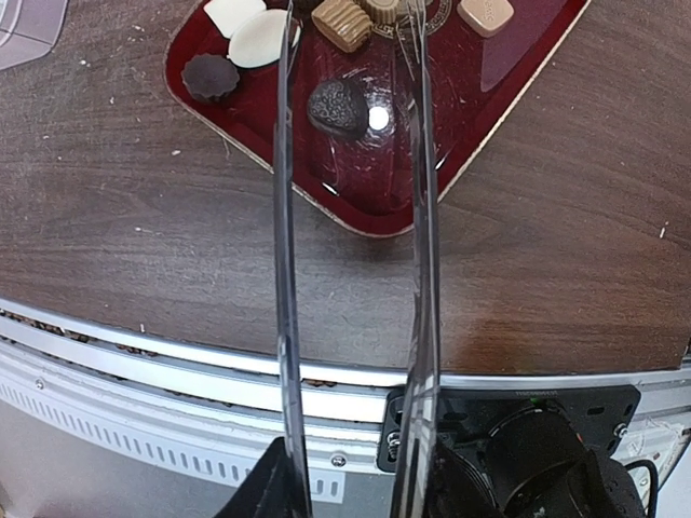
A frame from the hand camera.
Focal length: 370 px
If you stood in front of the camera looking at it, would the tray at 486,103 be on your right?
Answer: no
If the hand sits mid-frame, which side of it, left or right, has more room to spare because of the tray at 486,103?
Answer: left
